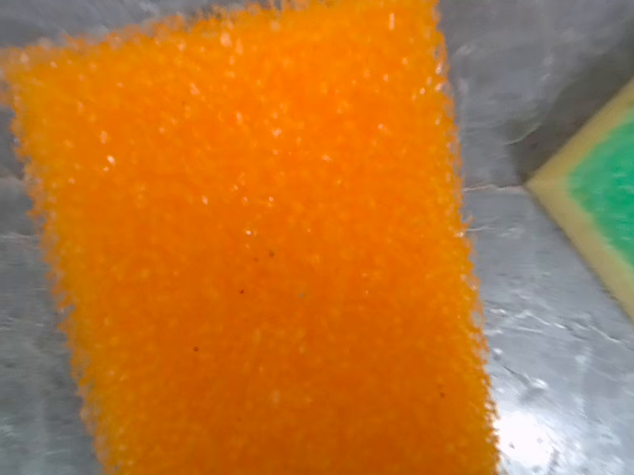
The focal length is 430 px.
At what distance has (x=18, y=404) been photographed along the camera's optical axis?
117mm

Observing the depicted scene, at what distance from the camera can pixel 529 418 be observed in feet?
0.38

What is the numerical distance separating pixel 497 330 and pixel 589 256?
0.094 ft

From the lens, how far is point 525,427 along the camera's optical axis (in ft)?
0.38

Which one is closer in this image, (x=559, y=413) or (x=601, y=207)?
(x=601, y=207)

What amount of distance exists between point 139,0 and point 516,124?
0.10m

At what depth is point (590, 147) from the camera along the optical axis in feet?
0.32

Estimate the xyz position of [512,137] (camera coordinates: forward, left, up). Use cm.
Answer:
(11.2, -5.0, 2.4)

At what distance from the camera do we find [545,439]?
0.382 ft

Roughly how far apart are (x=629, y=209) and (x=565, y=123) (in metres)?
0.03

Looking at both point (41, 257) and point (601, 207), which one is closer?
point (601, 207)

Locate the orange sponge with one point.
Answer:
[256, 303]

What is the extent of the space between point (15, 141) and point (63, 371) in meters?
0.06

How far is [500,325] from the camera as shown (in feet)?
0.38

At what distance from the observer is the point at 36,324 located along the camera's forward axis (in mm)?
116

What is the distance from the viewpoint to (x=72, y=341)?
0.12 meters

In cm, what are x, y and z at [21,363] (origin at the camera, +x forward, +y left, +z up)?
(11.6, 8.0, -3.2)
